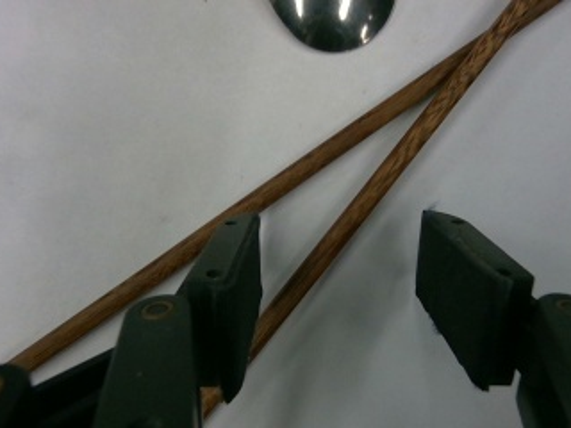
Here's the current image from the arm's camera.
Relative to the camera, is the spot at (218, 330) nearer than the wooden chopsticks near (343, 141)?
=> yes
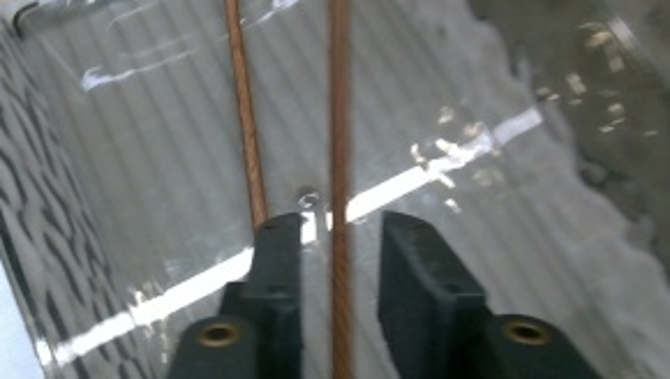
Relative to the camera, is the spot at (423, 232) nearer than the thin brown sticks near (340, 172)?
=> yes
